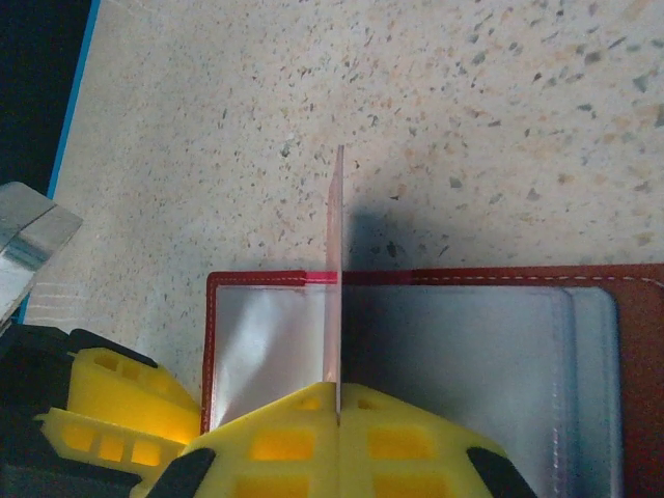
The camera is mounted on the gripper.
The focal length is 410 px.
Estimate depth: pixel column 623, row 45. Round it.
9 centimeters

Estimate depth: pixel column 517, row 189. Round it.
10 centimeters

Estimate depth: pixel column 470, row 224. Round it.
11 centimeters

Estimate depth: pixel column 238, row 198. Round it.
19 centimeters

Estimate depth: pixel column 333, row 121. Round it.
15 centimeters

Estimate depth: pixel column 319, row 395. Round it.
8 centimeters

